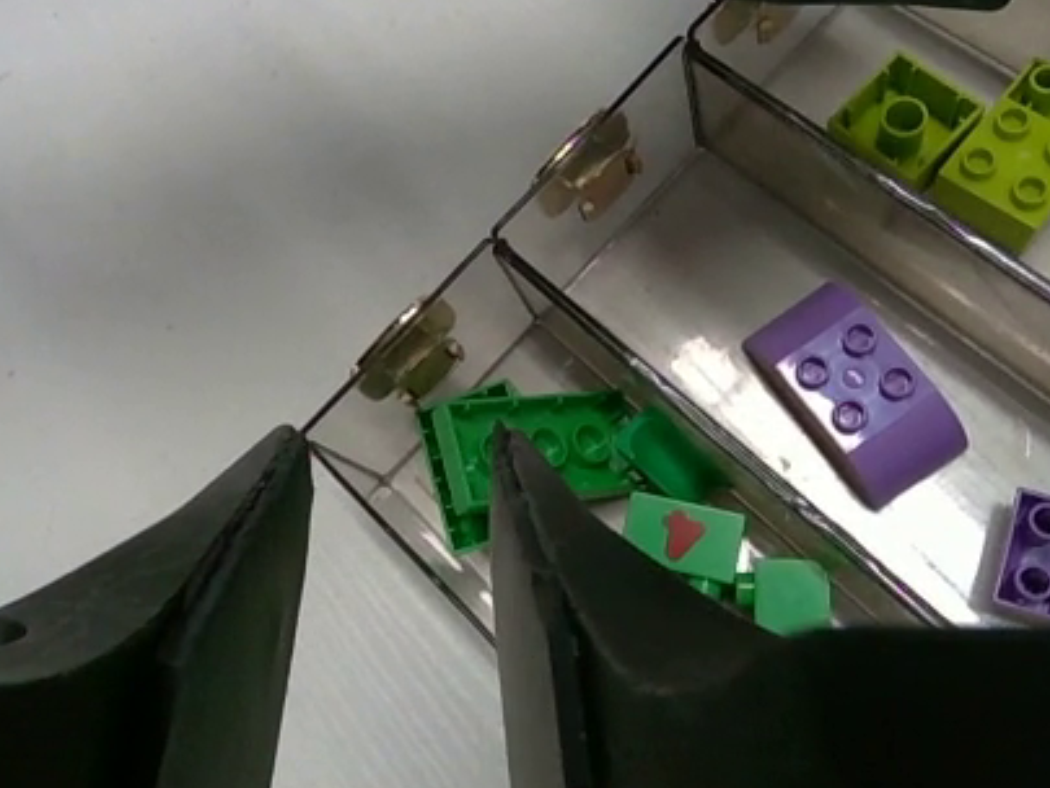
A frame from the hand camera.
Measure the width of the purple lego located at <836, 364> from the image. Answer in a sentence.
I'd say 3.3 centimetres.
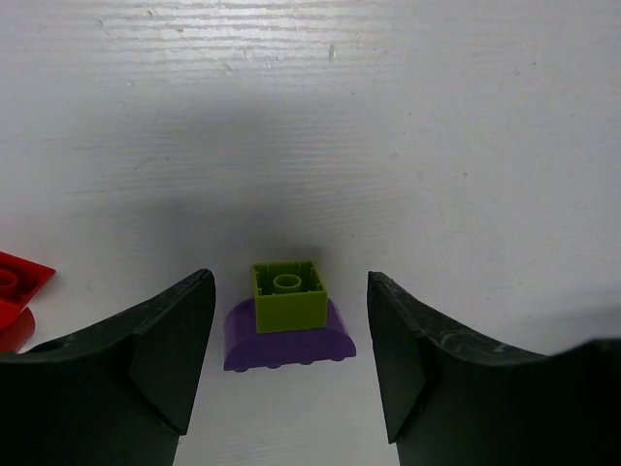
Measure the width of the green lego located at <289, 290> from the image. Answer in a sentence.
I'd say 3.2 centimetres.
